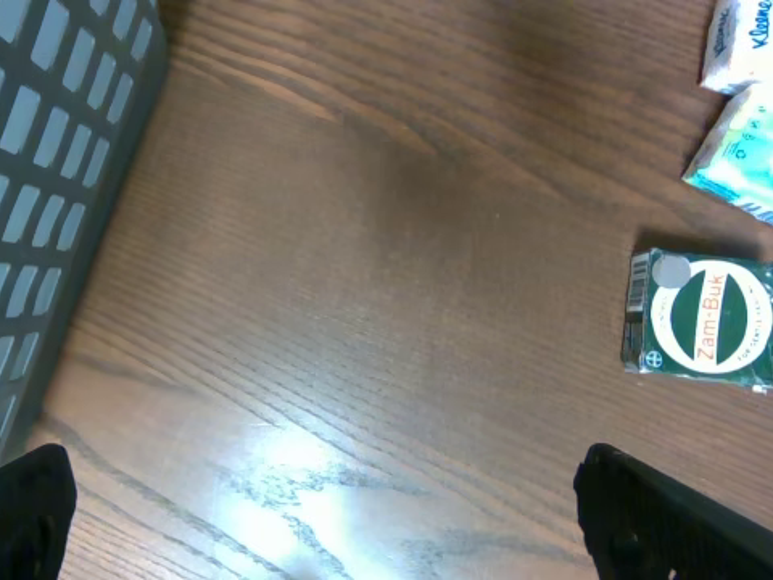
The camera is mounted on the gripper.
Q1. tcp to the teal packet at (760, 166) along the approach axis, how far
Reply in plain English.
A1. 18.4 cm more.

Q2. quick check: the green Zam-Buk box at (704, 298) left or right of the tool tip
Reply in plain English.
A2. The green Zam-Buk box at (704, 298)? right.

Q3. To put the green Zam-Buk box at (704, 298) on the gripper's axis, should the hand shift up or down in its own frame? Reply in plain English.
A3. Go down.

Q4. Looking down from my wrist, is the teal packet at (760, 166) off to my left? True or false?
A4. false

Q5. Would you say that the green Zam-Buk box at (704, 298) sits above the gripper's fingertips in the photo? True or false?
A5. True.

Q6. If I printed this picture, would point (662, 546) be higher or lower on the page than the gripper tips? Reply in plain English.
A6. In the picture, point (662, 546) appears lower than the gripper tips.

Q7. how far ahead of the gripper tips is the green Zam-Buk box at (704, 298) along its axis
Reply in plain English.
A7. 15.8 cm more.

